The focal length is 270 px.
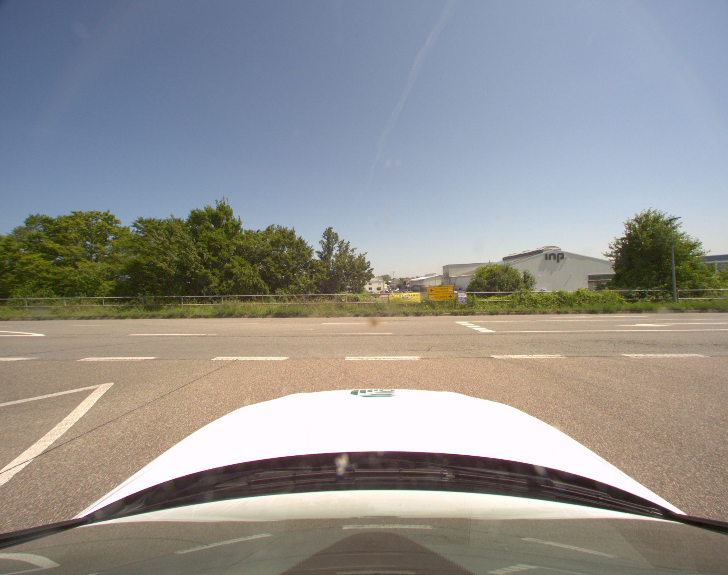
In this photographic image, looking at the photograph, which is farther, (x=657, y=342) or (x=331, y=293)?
(x=331, y=293)

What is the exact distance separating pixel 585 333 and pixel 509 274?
23.7 meters

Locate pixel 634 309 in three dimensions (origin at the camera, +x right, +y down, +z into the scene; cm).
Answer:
(1559, 139, 1598)

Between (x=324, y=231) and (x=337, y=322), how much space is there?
1176cm

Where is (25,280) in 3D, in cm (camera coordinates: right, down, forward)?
(-2738, -41, 2173)

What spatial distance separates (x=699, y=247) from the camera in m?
20.0

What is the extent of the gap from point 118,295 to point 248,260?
997 cm

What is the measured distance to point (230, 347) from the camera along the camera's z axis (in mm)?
7243

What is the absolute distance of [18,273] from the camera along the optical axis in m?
23.6

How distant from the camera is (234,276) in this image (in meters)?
22.4

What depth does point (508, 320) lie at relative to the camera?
12803 mm

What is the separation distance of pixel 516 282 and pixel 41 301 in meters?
41.6

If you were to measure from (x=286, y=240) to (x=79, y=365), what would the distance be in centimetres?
1789

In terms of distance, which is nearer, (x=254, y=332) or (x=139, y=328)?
(x=254, y=332)

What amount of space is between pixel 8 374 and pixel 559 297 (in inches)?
944

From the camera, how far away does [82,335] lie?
991 centimetres

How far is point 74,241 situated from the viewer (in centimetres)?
2414

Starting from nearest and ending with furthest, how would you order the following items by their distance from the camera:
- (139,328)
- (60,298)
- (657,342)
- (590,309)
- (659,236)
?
1. (657,342)
2. (139,328)
3. (590,309)
4. (659,236)
5. (60,298)

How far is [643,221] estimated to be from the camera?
19.9 meters

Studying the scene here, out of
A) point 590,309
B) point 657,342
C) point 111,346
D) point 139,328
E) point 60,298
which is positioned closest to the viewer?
point 657,342

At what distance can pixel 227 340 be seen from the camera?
8260 mm

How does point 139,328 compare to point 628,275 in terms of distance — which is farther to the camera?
point 628,275

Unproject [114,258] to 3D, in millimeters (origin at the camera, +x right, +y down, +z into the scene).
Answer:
(-23529, -2497, 25192)
